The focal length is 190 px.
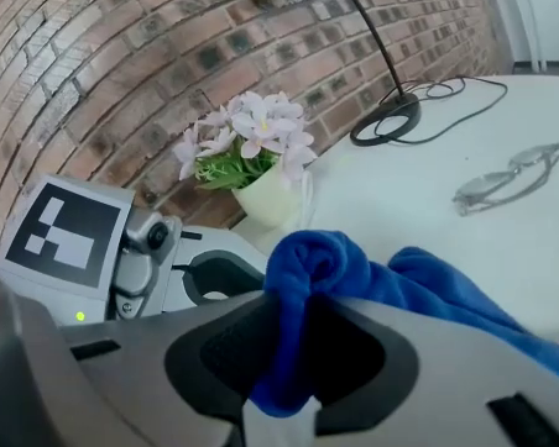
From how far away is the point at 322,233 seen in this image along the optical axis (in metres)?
0.107

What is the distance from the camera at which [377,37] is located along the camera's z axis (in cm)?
23.5

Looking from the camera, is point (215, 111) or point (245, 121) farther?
point (215, 111)

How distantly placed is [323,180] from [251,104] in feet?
0.561

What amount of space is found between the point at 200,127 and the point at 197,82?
0.086 meters

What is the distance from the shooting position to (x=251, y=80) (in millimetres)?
290

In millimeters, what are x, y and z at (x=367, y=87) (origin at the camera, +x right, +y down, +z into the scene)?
(224, -347, 365)

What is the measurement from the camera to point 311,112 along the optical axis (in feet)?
1.155

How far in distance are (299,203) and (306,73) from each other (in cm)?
28.8

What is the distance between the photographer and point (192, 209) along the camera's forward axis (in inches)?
13.88

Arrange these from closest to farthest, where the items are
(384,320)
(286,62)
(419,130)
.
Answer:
(384,320) < (419,130) < (286,62)

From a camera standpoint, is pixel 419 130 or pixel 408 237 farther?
pixel 419 130

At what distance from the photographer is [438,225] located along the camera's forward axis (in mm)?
134

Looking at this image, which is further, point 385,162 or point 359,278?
point 385,162

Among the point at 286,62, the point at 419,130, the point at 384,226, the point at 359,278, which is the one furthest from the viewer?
the point at 286,62

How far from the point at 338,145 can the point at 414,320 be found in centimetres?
39.0

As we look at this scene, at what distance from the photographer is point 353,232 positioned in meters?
0.195

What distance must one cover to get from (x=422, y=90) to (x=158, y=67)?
59.3cm

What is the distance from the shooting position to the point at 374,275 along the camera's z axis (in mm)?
109

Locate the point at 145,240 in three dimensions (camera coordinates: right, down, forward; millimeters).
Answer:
(-81, 12, 102)

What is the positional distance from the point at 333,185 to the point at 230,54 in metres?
0.309

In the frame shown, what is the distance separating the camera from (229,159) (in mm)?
257

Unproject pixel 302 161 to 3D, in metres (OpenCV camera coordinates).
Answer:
(0.030, -0.083, 0.238)
